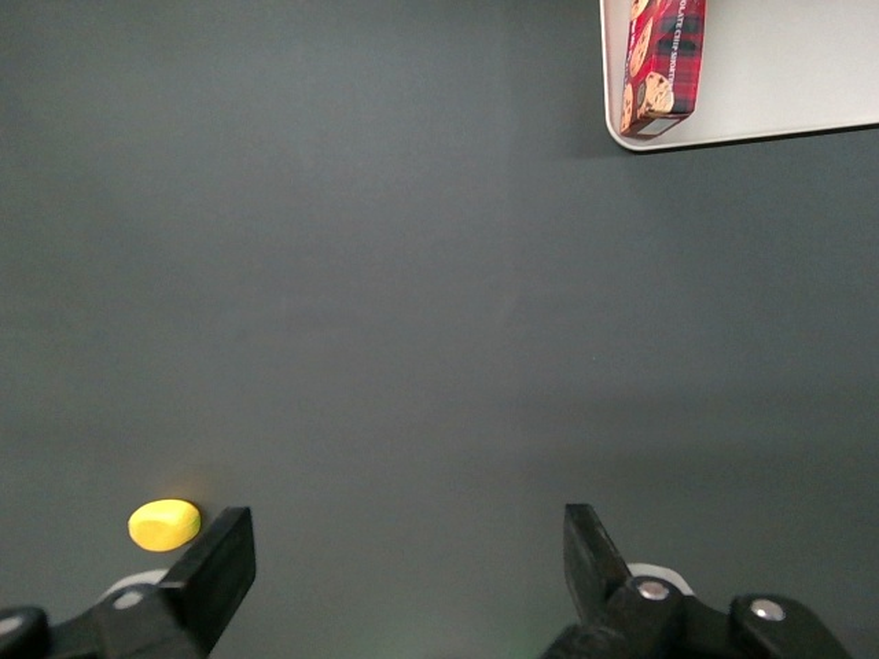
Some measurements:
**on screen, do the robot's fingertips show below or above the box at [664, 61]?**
below

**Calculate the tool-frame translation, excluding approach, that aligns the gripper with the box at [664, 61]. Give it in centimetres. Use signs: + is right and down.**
(+19.4, -23.0)

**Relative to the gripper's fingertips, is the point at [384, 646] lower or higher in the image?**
lower

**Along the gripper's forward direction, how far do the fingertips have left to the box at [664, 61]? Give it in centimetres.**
31.0

